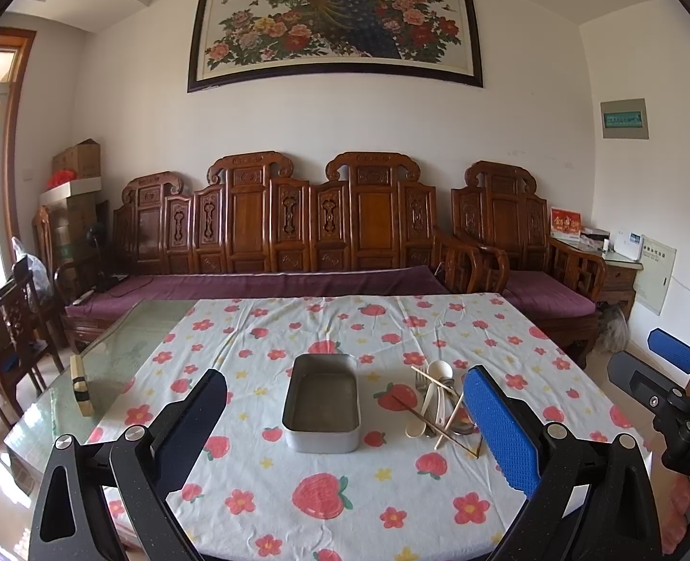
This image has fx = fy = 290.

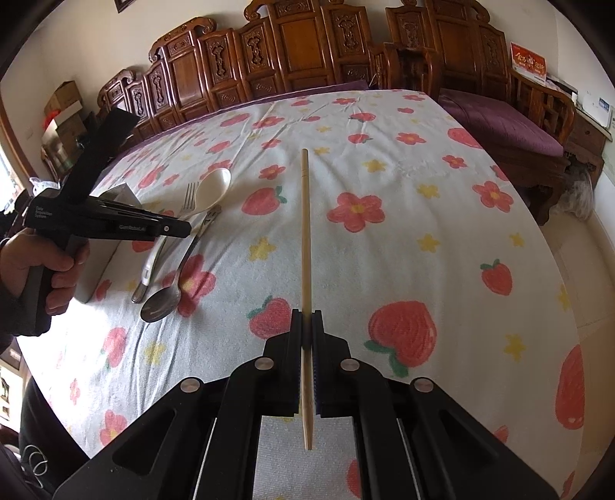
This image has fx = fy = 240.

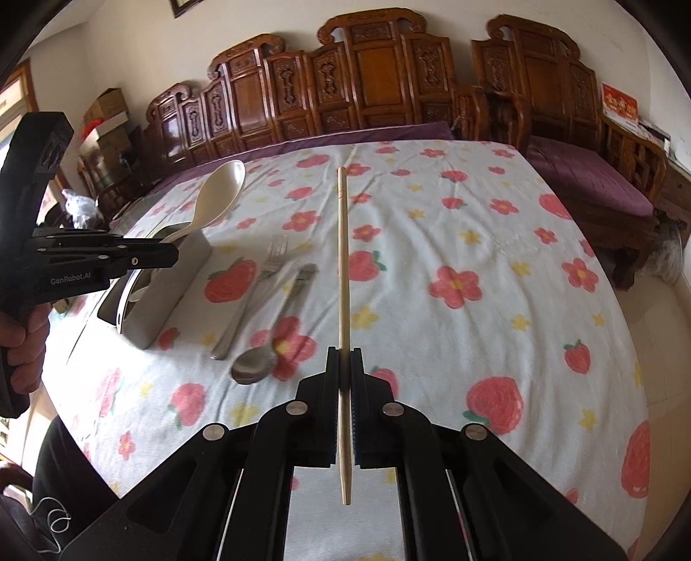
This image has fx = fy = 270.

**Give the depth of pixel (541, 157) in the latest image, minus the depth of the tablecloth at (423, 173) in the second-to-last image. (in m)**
0.35 m

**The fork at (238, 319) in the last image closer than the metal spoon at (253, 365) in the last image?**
no

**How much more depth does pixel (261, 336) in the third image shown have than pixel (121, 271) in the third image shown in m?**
approximately 0.13 m

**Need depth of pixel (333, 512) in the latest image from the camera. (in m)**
approximately 0.14 m

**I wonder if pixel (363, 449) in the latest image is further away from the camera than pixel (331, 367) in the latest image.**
no

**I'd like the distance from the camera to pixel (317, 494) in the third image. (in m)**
approximately 0.15 m

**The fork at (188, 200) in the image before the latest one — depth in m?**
approximately 0.30 m

